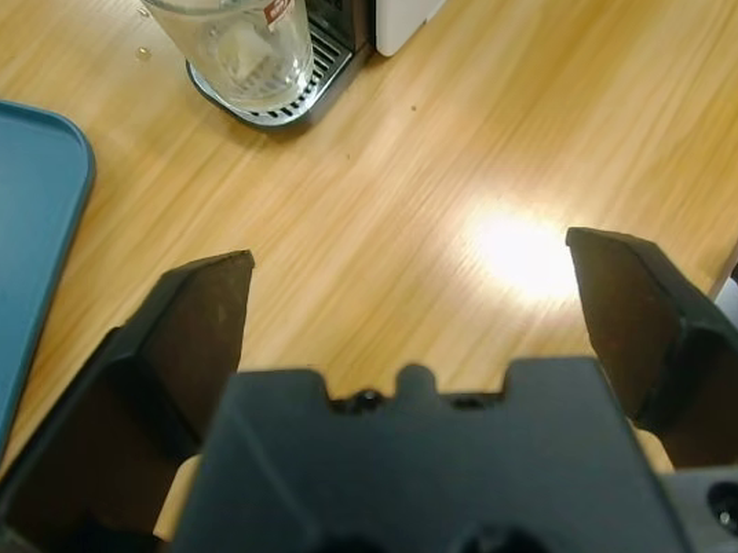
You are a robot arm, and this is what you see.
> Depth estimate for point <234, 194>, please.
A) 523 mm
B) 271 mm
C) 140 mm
B
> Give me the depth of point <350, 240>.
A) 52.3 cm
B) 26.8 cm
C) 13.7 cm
B
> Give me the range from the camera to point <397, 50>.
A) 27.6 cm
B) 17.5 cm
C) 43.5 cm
A
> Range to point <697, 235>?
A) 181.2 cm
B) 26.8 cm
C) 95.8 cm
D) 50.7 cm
B
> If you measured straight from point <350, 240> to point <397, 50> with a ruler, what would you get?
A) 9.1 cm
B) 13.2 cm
B
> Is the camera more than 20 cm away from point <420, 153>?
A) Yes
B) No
A
